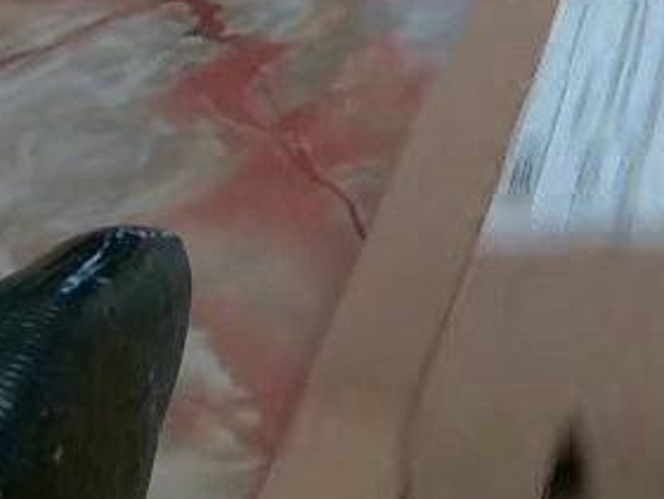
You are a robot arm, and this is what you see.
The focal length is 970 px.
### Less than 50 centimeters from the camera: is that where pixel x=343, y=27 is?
Yep

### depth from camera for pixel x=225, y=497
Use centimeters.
18.4 centimeters

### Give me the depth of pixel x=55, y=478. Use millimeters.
70 millimeters

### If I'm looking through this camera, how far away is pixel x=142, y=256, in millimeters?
92 millimeters

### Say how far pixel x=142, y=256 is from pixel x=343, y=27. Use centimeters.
29.9 centimeters

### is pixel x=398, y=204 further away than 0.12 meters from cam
Yep

